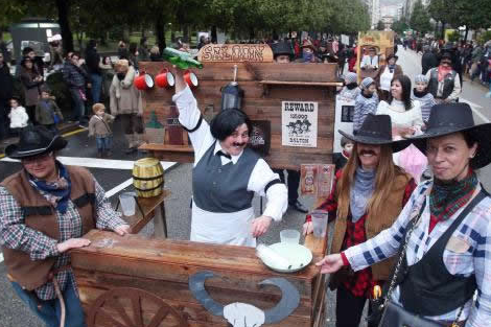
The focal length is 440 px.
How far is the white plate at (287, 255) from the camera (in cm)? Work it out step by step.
Edges: (266, 253), (312, 259)
Real size ≈ 27.5 cm
Apparent size = sqrt((312 - 266)^2 + (259 - 253)^2) = 46 px
Distance = focal length * real size / apparent size = 440 * 27.5 / 46 = 263.0 cm
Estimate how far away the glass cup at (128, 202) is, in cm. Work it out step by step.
Edges: (127, 191), (127, 216)
Real size ≈ 21.4 cm
Apparent size = 216 - 191 = 25 px
Distance = focal length * real size / apparent size = 440 * 21.4 / 25 = 376.6 cm
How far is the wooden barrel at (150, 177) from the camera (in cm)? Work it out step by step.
Edges: (148, 157), (148, 198)
Real size ≈ 37.9 cm
Apparent size = 198 - 157 = 41 px
Distance = focal length * real size / apparent size = 440 * 37.9 / 41 = 406.7 cm
